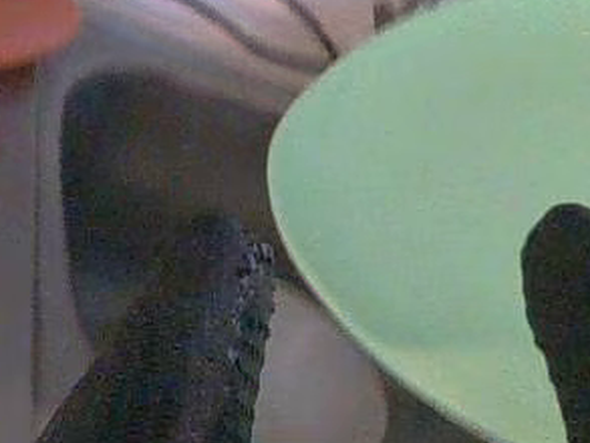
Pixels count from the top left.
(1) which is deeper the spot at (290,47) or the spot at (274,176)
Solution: spot at (290,47)
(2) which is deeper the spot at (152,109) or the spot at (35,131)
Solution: spot at (152,109)
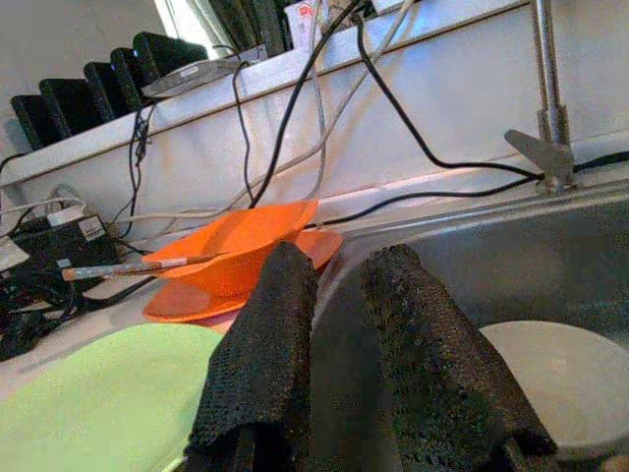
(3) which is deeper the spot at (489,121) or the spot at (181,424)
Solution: spot at (489,121)
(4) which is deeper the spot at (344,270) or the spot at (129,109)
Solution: spot at (129,109)
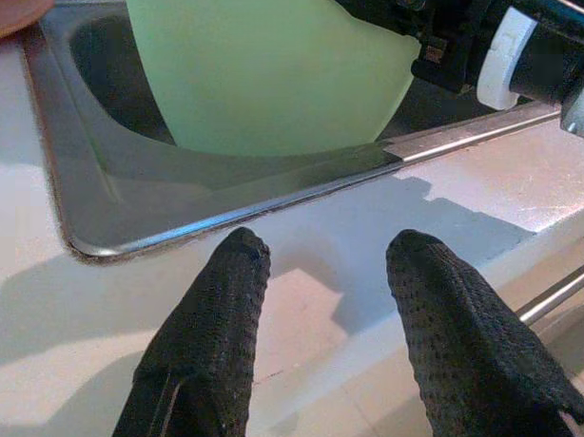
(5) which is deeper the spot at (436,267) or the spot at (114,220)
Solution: spot at (114,220)
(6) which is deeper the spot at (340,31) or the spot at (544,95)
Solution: spot at (340,31)
